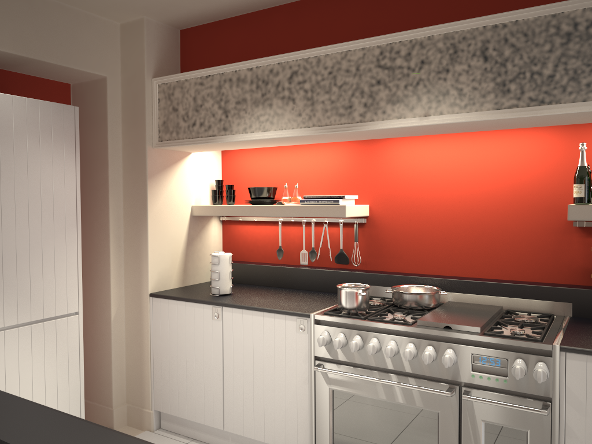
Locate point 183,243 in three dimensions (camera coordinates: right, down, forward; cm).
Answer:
(-88, 19, 402)

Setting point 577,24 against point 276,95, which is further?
point 276,95

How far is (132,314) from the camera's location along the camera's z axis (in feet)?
12.6

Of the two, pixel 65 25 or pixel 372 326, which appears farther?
pixel 65 25

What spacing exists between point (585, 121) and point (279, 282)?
2.31 meters

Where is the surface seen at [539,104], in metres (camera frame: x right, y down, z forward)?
(1.14, -0.54, 2.41)

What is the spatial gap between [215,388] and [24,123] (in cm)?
202

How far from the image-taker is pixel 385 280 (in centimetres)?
349

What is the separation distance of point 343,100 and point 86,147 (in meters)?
2.09

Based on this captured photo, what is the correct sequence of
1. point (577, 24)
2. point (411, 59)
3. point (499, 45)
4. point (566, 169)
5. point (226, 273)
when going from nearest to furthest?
point (577, 24), point (499, 45), point (411, 59), point (566, 169), point (226, 273)

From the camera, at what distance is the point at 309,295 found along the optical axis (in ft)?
11.8

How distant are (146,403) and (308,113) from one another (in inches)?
95.5

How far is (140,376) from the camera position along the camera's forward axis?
3.81 m

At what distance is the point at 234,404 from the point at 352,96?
209 cm

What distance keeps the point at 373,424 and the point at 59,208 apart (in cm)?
222

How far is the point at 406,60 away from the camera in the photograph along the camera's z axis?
2.73 metres

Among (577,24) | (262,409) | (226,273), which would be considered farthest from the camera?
(226,273)

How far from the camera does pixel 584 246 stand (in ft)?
9.80

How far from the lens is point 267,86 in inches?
126

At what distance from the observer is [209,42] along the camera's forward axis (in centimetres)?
381

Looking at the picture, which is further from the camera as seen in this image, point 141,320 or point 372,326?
point 141,320

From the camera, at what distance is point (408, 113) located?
2738mm

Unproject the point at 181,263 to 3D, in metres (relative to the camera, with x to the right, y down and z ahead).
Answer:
(-0.90, 0.35, 4.01)
